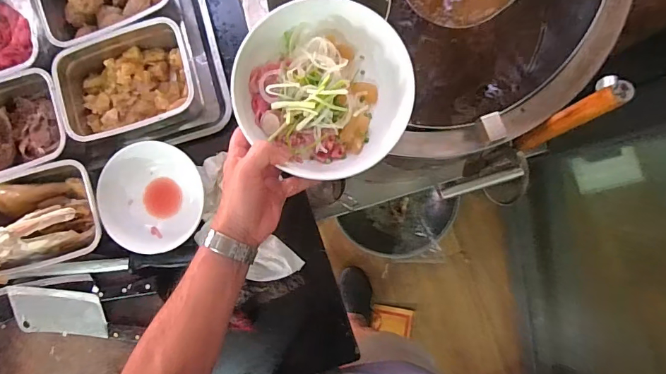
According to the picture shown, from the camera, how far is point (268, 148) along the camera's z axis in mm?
438

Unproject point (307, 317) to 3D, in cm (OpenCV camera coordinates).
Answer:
(-4.4, 21.6, 67.7)

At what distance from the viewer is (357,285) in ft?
4.500

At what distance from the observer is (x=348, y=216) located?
4.475 ft

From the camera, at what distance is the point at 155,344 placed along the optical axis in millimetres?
387

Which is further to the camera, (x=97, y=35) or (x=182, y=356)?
(x=97, y=35)

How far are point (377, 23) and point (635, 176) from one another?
1.151 m

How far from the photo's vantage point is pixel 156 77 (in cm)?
67.1

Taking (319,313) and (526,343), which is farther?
(526,343)

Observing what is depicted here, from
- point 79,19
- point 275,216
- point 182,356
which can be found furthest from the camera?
point 79,19

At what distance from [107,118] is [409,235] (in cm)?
93.7

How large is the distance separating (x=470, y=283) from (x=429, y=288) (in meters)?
0.127

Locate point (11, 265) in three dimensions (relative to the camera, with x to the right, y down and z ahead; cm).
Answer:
(-50.5, 12.3, 59.5)

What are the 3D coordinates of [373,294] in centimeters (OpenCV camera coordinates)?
(12.4, 35.1, 136.7)

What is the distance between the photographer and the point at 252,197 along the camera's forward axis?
43.4 cm

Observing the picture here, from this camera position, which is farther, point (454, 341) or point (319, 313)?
point (454, 341)

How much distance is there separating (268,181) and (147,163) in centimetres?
28.3

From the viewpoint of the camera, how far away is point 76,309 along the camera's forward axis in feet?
2.049

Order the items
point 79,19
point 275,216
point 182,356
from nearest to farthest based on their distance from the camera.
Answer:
1. point 182,356
2. point 275,216
3. point 79,19

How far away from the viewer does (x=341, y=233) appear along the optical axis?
1.362 m

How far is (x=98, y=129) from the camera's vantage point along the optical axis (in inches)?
25.33

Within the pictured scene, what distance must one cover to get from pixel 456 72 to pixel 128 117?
562 millimetres

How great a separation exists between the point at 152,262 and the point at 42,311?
209 mm
